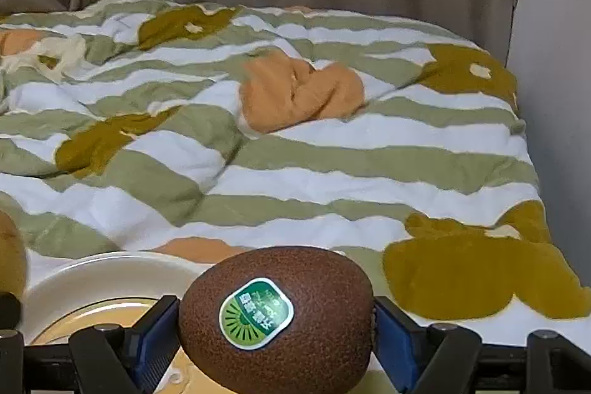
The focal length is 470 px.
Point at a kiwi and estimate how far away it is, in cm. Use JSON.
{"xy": [277, 323], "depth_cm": 11.1}
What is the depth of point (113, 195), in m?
0.58
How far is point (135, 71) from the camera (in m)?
0.89
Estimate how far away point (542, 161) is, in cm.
88.6
